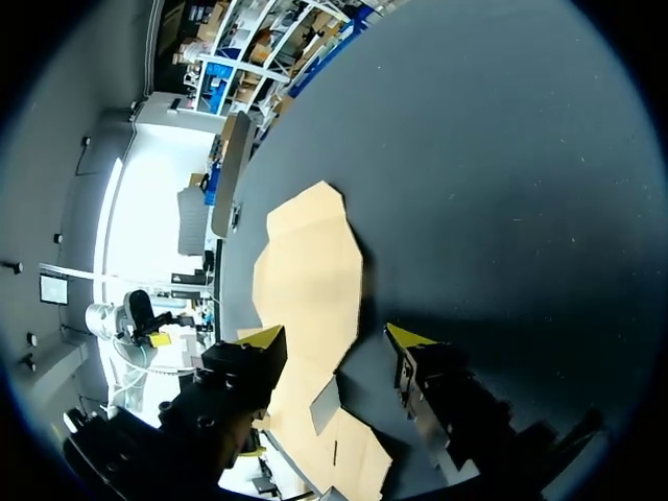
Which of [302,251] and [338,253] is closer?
[338,253]

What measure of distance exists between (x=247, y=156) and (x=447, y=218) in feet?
7.557

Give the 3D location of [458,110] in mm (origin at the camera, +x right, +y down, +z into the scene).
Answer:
(80, -92, 105)

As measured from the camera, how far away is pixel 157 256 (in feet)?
7.884

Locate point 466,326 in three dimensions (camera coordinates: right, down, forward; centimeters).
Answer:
(6.8, 4.0, 9.6)

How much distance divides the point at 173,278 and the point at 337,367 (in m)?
1.514

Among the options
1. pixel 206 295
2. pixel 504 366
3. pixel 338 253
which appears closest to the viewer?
pixel 504 366

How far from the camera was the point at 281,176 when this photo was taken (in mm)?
346

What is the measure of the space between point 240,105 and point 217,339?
316.2 cm

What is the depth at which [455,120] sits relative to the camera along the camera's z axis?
4.25 inches

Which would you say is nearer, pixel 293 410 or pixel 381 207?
pixel 381 207

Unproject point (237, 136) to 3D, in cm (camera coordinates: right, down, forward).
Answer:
(-97.5, -113.4, 181.0)

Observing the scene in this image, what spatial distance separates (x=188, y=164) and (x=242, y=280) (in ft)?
10.884

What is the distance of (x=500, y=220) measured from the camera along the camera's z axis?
0.087 meters

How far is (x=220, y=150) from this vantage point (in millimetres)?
2714

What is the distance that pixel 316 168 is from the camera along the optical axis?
9.69 inches

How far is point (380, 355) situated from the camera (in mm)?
140

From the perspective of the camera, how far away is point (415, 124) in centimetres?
13.5

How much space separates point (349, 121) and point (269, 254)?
0.731 feet

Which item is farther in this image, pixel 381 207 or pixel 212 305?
pixel 212 305

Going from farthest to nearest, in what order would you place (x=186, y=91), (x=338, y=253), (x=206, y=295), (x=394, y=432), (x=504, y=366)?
(x=186, y=91), (x=206, y=295), (x=338, y=253), (x=394, y=432), (x=504, y=366)

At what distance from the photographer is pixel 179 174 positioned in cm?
259.3

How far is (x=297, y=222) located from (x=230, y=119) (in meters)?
2.410
